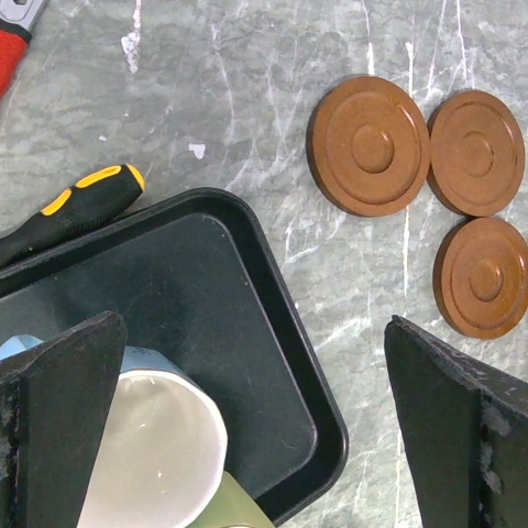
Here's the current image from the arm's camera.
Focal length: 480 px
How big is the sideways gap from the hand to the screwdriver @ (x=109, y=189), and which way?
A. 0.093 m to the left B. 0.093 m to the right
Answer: A
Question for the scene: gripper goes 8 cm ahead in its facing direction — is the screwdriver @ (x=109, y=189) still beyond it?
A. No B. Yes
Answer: B
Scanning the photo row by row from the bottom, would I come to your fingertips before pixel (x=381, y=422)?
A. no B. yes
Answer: A
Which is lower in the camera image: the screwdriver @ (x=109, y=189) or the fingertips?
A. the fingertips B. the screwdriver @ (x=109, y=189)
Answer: A
